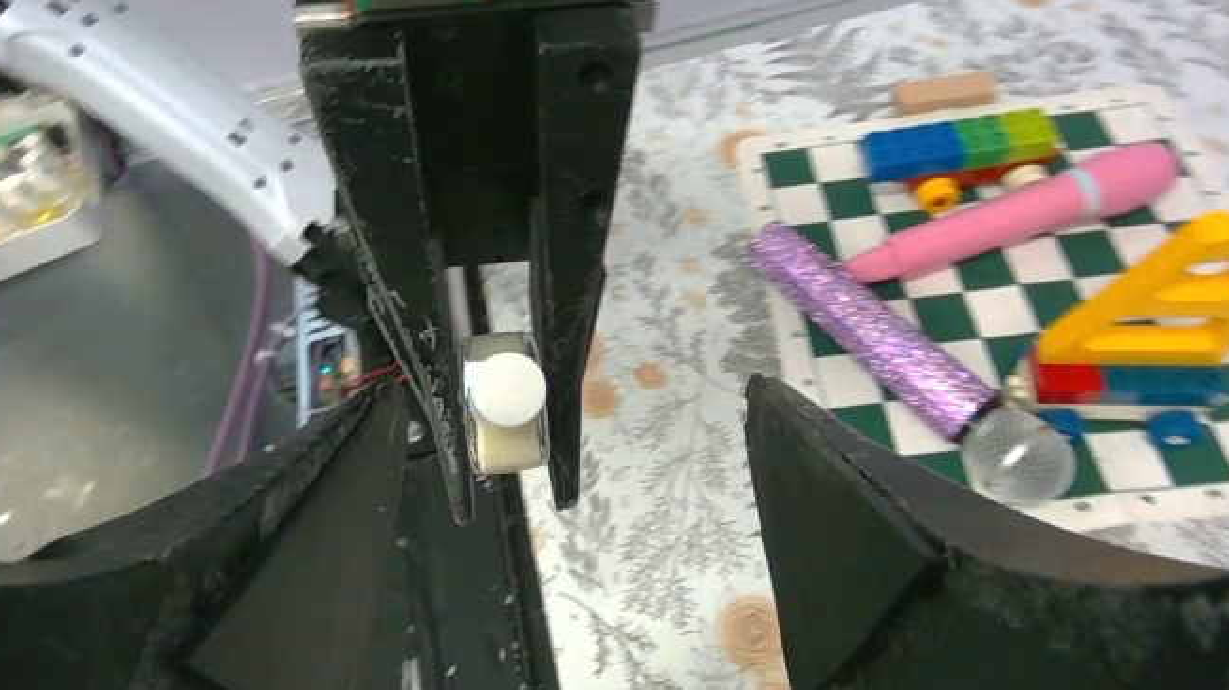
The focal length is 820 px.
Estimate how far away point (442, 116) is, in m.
0.194
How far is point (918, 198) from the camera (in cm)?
58.8
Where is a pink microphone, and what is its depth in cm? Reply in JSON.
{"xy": [1129, 175], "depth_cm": 54.9}
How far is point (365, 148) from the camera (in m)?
0.177
